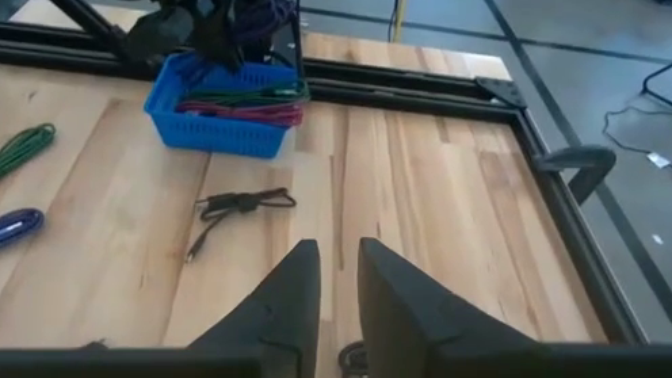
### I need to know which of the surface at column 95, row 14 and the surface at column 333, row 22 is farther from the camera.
the surface at column 333, row 22

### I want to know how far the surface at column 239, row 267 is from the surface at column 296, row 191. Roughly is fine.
11 centimetres

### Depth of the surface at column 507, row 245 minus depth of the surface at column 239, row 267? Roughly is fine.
8 centimetres

